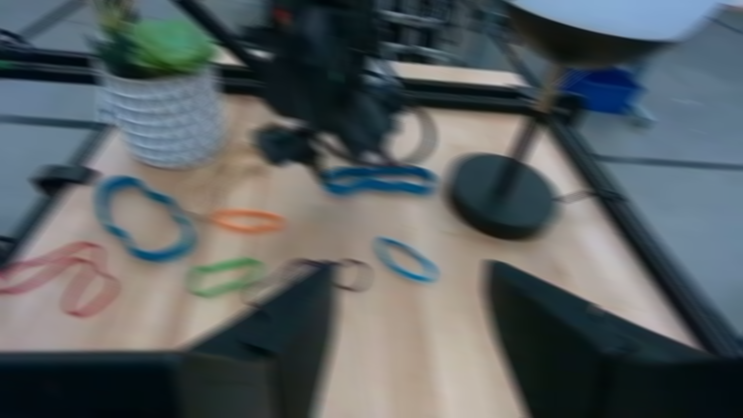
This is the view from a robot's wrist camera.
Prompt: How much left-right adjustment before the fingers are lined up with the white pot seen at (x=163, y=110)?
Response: 25.8 cm to the left

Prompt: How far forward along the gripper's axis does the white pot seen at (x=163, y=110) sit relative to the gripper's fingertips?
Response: approx. 35.6 cm

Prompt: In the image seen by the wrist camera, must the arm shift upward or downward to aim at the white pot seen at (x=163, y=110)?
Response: up

